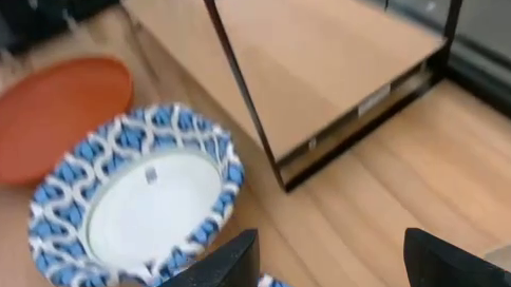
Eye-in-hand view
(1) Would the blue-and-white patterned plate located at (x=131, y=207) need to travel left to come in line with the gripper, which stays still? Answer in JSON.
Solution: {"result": false}
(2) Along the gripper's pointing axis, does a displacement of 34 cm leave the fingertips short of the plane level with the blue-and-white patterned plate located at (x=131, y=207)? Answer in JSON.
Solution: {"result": false}
